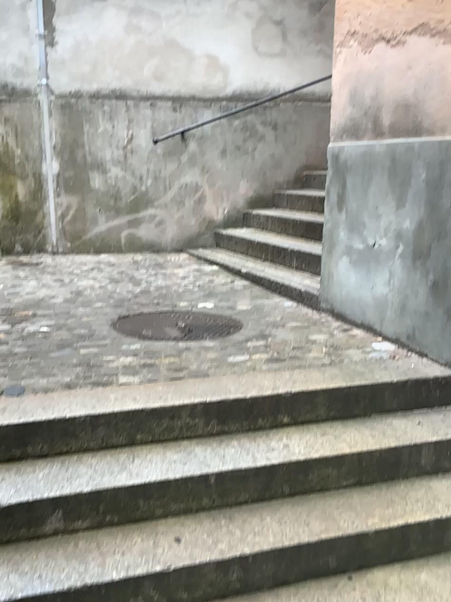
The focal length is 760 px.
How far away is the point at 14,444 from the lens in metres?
2.73

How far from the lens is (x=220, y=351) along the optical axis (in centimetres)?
371

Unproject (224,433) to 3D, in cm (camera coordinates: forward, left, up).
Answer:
(295, 0, -52)

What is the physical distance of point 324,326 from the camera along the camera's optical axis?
4.30 metres

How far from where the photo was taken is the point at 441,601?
8.08ft

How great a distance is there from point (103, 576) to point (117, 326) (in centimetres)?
205

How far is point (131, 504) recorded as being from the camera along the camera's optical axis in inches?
102

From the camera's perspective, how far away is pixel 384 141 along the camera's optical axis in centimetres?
381

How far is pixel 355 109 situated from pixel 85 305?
198cm

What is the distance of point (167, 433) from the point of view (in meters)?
2.89

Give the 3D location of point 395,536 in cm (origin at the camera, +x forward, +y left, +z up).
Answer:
(265, -60, -83)

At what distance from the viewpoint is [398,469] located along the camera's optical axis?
9.74ft

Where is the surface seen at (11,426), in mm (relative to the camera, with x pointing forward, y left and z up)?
(2732, 781, -456)

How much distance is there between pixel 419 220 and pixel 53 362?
1.82 metres

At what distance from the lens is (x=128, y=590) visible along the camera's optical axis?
7.44ft
